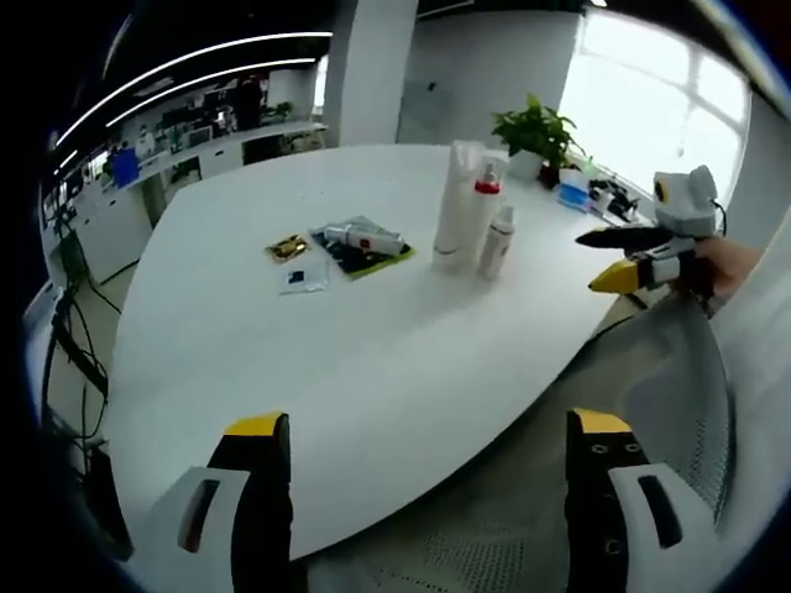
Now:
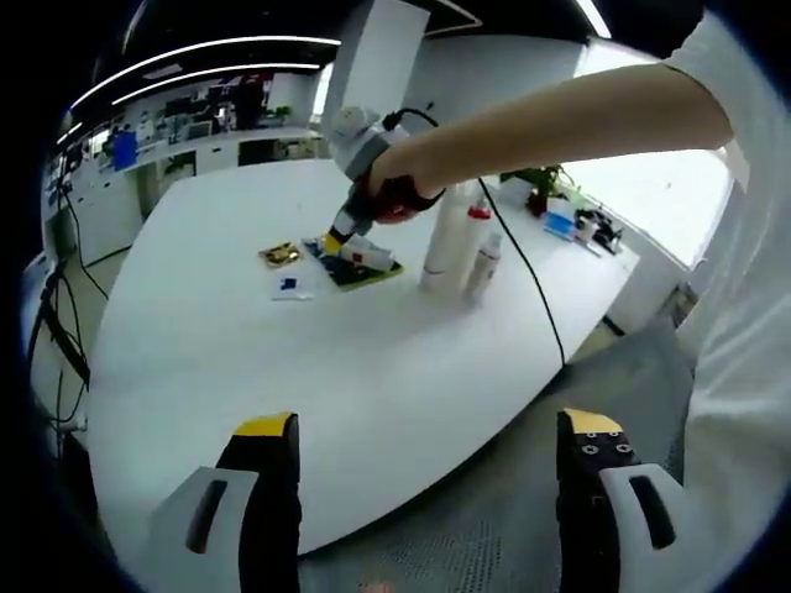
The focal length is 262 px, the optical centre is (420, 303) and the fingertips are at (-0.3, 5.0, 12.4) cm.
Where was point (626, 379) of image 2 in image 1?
[648, 363]
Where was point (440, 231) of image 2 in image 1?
[448, 209]
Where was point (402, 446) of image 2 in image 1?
[416, 438]
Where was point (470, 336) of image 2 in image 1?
[486, 316]
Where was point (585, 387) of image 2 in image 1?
[608, 368]
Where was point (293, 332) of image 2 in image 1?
[304, 326]
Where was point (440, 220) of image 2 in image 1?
[447, 198]
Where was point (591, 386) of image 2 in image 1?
[613, 368]
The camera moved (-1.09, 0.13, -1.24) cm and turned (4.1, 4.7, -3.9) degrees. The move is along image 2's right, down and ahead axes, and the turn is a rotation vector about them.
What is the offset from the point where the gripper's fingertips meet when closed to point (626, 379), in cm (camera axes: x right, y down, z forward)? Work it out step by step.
Match in image 1: (648, 363)
Lens distortion: too large to triangulate
Depth by eye ~ 22.9 cm
Right of the camera ~ 24.2 cm
Down from the camera ~ 9.0 cm
From the fingertips = (right, down, depth) - fingertips = (24.2, 9.0, 22.9) - (-0.3, 5.0, 12.4) = (24.5, 4.0, 10.5) cm
Between the fingers? no
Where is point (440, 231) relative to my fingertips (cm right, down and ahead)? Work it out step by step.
Match in image 1: (448, 209)
Lens distortion: small
Without the rotation = (448, 209) rotated by (-4.1, -4.7, 3.9) degrees = (432, 231)
Disparity in x = 432 - 440 = -8 px, too small to triangulate
Depth by eye ~ 33.4 cm
Right of the camera ~ 2.6 cm
Down from the camera ~ -9.5 cm
From the fingertips = (right, down, depth) - fingertips = (2.6, -9.5, 33.4) - (-0.3, 5.0, 12.4) = (2.9, -14.5, 21.0) cm
Between the fingers? no
